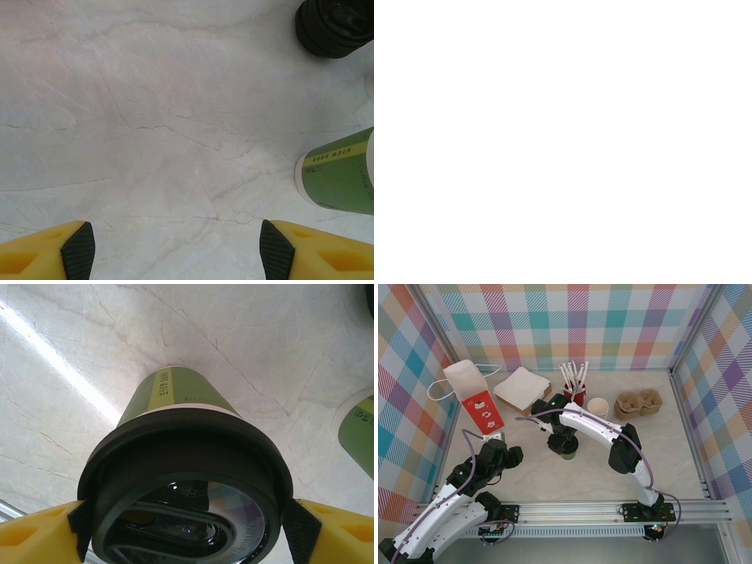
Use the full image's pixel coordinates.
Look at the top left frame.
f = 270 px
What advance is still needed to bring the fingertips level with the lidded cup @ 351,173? Close to 11.3 centimeters.
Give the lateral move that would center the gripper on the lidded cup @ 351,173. Just about 14.3 centimeters to the right.
